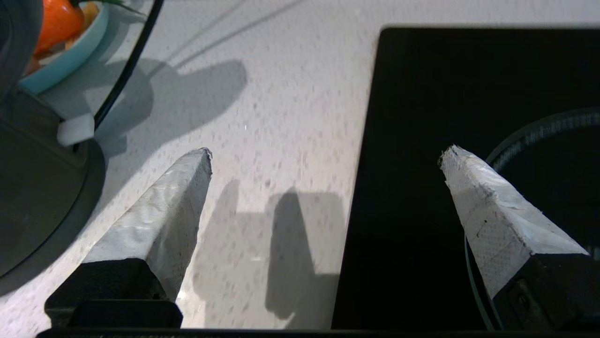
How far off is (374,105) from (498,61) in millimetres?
105

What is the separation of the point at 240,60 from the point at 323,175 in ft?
0.48

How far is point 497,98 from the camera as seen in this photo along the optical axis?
21.8cm

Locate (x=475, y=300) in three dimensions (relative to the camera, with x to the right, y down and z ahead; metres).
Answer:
(0.092, 0.067, 0.158)

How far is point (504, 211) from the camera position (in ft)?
0.30

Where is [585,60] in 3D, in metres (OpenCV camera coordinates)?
(0.209, -0.082, 0.222)

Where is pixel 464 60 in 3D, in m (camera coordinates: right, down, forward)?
(0.131, -0.089, 0.240)

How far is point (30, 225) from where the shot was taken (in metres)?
0.19

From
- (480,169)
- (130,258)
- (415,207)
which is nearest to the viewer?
(130,258)

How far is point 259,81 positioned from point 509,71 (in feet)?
0.65

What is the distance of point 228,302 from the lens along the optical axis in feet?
0.59

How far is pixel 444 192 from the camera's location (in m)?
0.19

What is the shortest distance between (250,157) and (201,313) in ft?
0.36

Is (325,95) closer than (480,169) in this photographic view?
No

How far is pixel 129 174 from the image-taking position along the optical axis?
0.773 feet

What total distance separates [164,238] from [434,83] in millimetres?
221

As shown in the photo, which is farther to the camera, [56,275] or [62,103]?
[62,103]

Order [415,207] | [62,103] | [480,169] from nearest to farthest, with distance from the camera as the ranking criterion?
1. [480,169]
2. [415,207]
3. [62,103]

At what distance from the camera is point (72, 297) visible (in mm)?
68

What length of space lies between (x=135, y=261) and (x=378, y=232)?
0.14 m

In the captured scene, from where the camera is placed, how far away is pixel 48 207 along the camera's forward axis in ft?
0.63

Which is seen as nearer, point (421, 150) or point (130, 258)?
point (130, 258)

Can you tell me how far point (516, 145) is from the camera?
0.650 ft
